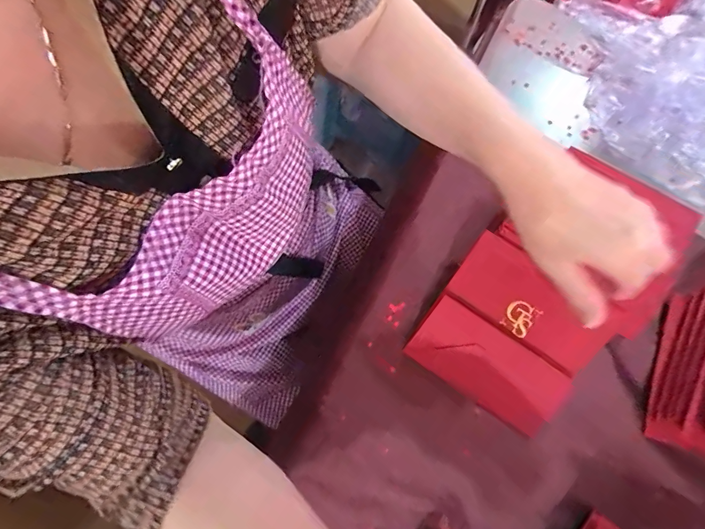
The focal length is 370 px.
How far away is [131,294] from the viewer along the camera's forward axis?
0.714ft

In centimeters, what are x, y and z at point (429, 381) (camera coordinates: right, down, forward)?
(7.4, 11.1, 35.6)

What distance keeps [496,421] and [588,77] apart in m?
0.384

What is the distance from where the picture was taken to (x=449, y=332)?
348mm

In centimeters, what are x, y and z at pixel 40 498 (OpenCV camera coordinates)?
(-71.7, 53.9, 85.9)

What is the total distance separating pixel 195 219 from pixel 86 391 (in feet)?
0.416

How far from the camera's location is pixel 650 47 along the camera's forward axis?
39.0 centimetres

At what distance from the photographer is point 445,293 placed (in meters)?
0.349

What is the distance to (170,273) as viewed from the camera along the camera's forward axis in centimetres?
23.3

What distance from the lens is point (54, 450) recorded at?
21.9cm

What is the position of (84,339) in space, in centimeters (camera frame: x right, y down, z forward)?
(-16.4, 4.6, 22.8)

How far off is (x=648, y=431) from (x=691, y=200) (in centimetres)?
23.8

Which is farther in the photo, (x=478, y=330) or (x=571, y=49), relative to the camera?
(x=571, y=49)

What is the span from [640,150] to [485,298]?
0.227 metres

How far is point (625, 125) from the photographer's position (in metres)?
0.387

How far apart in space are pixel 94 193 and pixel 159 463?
0.644 feet

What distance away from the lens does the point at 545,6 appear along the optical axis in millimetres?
433

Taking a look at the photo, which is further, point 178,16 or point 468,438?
point 468,438

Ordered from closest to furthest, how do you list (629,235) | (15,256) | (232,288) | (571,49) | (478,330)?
(15,256), (629,235), (232,288), (478,330), (571,49)

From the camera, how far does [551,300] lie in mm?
333

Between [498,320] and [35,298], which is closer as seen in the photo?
[35,298]

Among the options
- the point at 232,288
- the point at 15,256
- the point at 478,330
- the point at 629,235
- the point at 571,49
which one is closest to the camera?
the point at 15,256

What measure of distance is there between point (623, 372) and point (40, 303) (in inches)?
18.26
